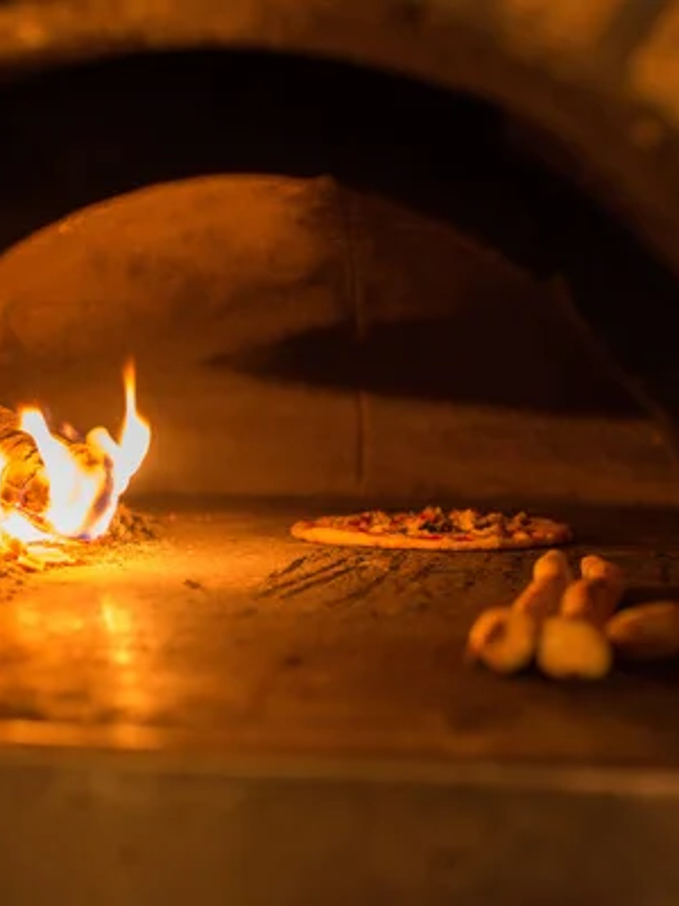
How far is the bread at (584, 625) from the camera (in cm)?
124.8
